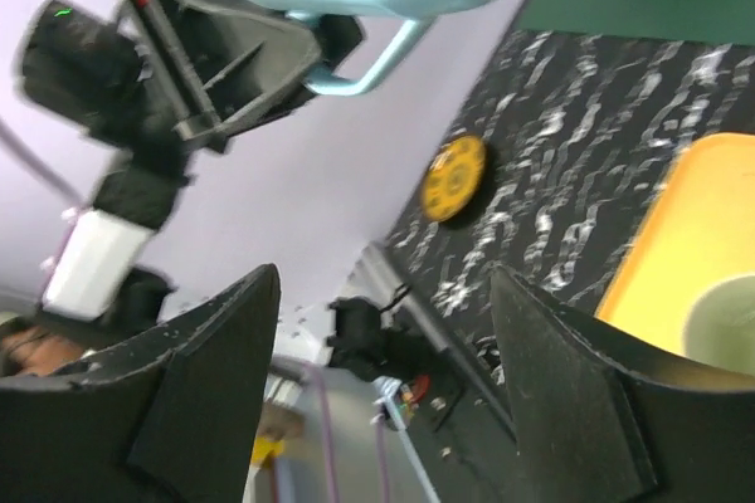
What lateral direction should the gripper take to retreat from the yellow tray at (716, 225)?
Answer: Left
Quick check: if the gripper pushes 25 cm straight ahead, do the fingertips go beyond the yellow tray at (716, 225)?
Answer: Yep
